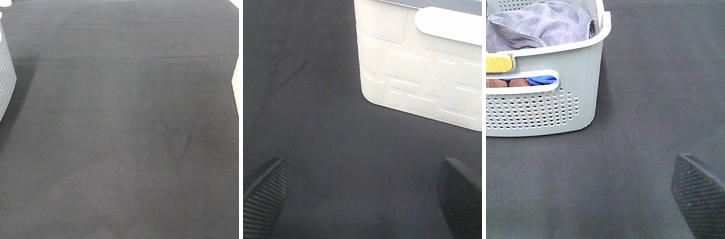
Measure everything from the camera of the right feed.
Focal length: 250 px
Determine whether the gripper is lined up with the blue cloth located at x=541, y=80 to a tolerance of 2 centimetres.
a. No b. Yes
a
To point my fingers straight at the grey basket located at x=561, y=49, up or down in my image?
a. down b. up
b
how far ahead of the gripper tips is the blue cloth located at x=541, y=80 along its axis
a. 31 centimetres b. 4 centimetres c. 16 centimetres d. 8 centimetres
a
